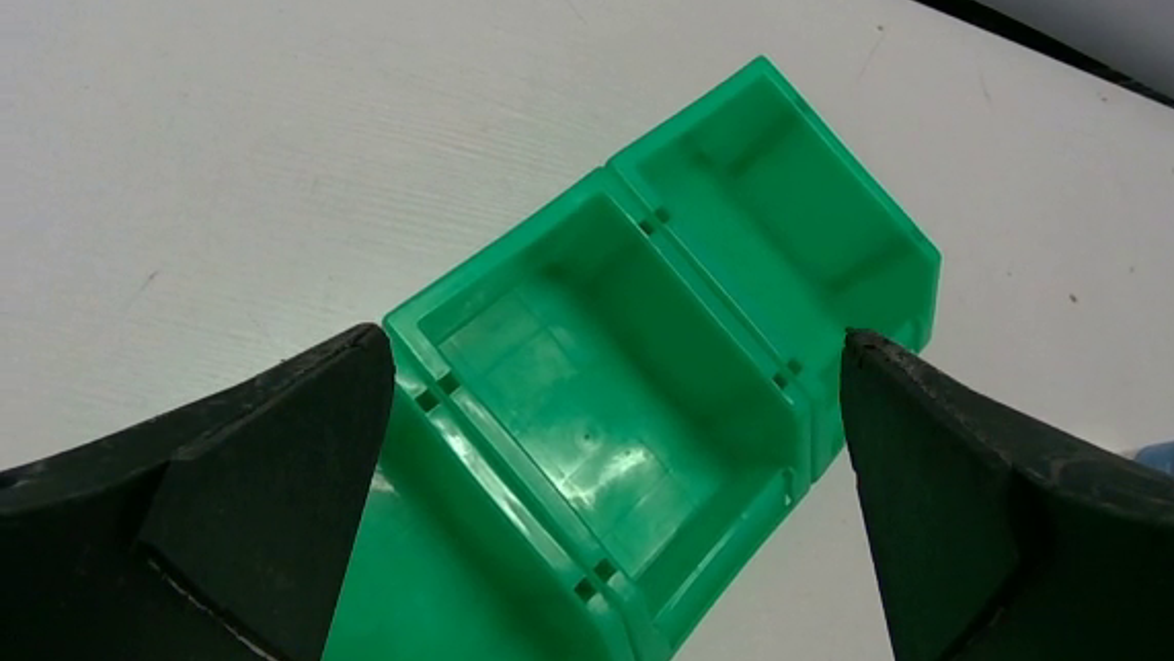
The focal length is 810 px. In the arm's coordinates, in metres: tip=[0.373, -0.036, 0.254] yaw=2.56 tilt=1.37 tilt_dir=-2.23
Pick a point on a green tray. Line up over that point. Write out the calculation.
Green tray: at (618, 411)
Where the gripper would land: (420, 523)
Gap right in the image ≈ 0.088 m
Gap up in the image ≈ 0.059 m
Image right, in the arm's axes = (cos(yaw), sin(yaw)) = (cos(2.56), sin(2.56)) = (-0.836, 0.549)
Image up, in the arm's axes = (-sin(yaw), cos(yaw)) = (-0.549, -0.836)
Move = gap right × image right + gap up × image up = 0.088 × (-0.836, 0.549) + 0.059 × (-0.549, -0.836) = (-0.106, -0.001) m
Target = tip + move = (0.373, -0.036) + (-0.106, -0.001) = (0.267, -0.037) m
Distance to move = √((-0.106)² + (-0.001)²) = 0.106 m
Lined up before the move (within 0.02 m)? 0.106 ≥ 0.02, so no
